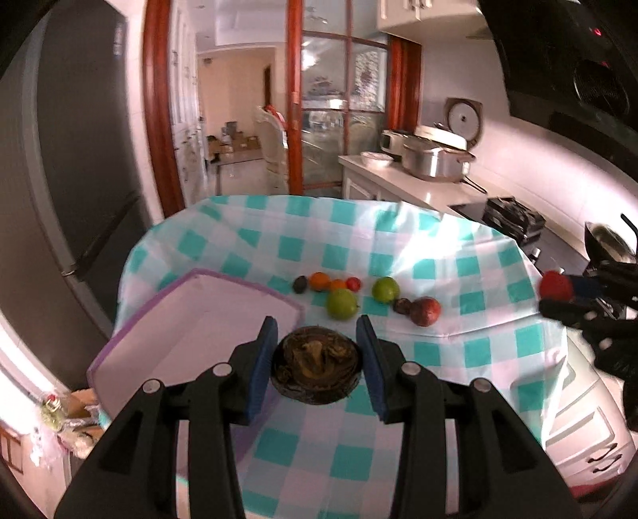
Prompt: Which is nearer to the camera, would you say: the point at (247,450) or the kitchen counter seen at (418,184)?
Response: the point at (247,450)

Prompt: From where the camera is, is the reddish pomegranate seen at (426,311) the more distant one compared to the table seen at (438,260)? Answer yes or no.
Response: no

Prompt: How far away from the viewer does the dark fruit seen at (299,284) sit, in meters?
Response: 0.566 m

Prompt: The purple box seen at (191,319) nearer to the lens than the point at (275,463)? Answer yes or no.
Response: no

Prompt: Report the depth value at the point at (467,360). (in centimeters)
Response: 39.9 cm

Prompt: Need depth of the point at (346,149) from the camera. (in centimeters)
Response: 147.3 cm

